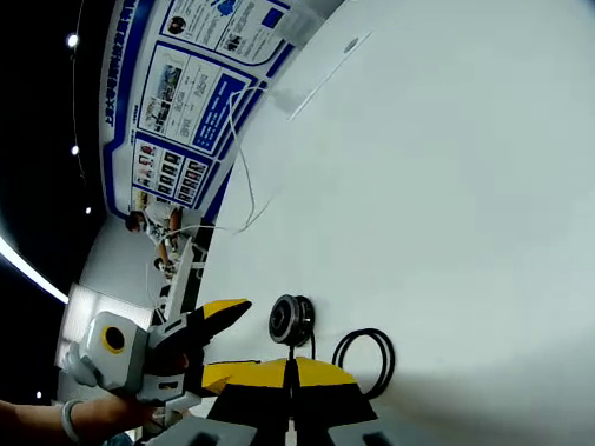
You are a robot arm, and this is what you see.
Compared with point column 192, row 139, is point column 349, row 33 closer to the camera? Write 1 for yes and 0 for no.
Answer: 1
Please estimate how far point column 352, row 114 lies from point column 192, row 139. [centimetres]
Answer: ~272 centimeters
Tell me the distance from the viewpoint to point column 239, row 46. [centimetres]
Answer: ~167 centimeters
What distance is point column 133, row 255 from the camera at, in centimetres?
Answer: ~381 centimeters
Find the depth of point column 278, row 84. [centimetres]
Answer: ~89 centimeters
